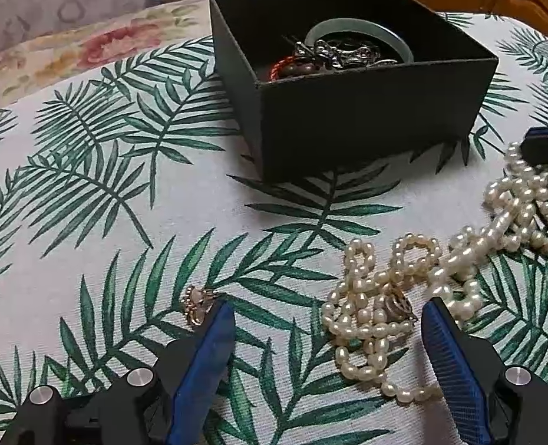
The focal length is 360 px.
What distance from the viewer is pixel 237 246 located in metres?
0.15

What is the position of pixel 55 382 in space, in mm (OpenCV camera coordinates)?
(-92, 64, 118)

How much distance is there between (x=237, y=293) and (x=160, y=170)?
0.08m

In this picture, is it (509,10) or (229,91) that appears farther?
(509,10)

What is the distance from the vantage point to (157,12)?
1058 mm

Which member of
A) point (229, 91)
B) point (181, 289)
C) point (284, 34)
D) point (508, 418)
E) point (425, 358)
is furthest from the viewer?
point (284, 34)

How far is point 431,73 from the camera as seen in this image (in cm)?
14.2

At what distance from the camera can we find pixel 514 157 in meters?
0.18

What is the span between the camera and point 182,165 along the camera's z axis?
18.5 cm

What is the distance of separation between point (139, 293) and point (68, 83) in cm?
21.0

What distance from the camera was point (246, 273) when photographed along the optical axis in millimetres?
146

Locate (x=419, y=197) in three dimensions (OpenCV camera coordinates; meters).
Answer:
(0.070, -0.012, 0.166)

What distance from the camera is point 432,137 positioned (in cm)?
18.1

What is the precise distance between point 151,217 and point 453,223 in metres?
0.14

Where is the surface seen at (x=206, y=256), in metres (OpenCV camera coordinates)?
(-0.029, 0.014, 0.152)

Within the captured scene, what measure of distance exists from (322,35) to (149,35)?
950 mm

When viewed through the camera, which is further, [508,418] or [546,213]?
[546,213]

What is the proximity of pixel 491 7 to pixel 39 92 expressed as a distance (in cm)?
152.8

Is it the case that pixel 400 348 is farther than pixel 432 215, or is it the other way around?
pixel 432 215

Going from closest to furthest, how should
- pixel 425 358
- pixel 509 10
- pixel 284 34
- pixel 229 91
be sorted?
pixel 425 358
pixel 229 91
pixel 284 34
pixel 509 10

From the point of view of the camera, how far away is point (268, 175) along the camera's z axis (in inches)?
6.55

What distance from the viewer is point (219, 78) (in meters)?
0.23

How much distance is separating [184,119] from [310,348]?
0.15 meters
